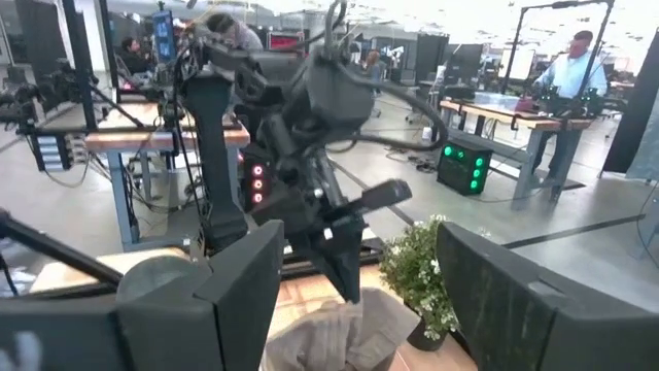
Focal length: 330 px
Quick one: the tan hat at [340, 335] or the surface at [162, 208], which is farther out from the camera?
the surface at [162, 208]
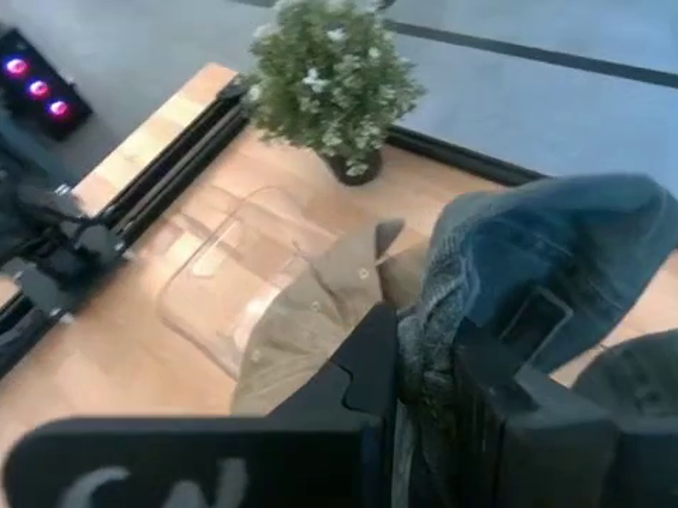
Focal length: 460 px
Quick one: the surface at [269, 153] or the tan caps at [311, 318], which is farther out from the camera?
the surface at [269, 153]
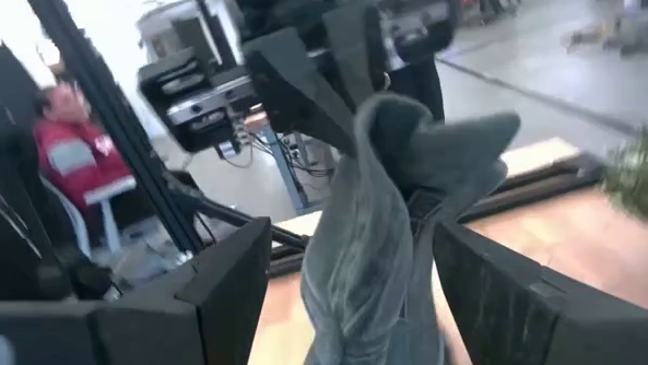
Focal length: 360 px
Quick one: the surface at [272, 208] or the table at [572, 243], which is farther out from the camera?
the surface at [272, 208]
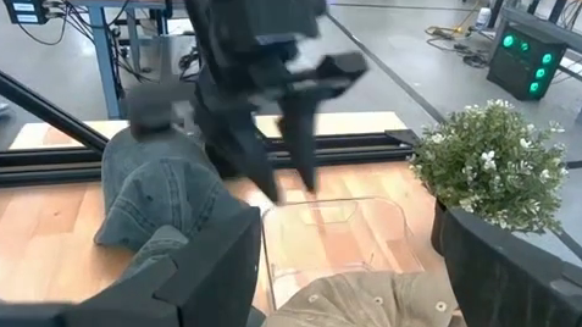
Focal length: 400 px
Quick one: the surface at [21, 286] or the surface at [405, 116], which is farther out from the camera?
the surface at [405, 116]
